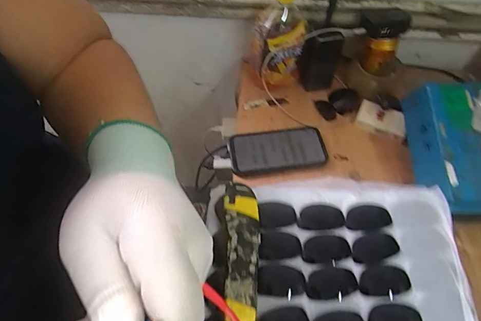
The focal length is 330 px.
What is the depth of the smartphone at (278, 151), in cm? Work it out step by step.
Edges: (230, 158), (325, 146)
True span across the line of sight ≈ 16.5 cm
Apparent span = √((325 - 230)² + (158 - 146)²) = 96 px
Depth = focal length · true span / apparent span = 330 · 16.5 / 96 = 56.7 cm
